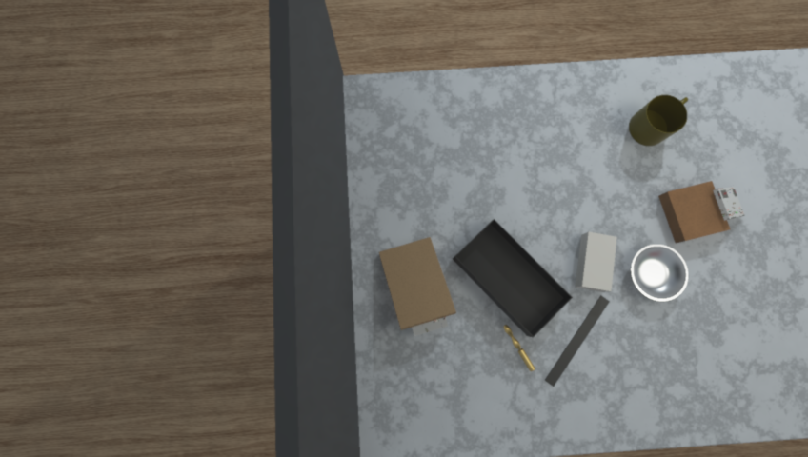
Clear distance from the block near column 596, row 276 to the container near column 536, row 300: 0.030 meters
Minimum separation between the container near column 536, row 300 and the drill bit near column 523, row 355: 0.013 meters
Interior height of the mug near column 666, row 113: 0.067 meters
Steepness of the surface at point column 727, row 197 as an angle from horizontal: 32 degrees
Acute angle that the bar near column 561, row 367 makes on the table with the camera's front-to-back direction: 36 degrees
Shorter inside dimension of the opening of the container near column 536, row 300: 0.103 meters
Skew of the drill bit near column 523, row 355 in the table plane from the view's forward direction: 32 degrees
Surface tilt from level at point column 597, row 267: 0 degrees
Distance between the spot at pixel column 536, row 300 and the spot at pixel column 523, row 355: 0.109 meters
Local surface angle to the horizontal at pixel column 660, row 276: 0 degrees
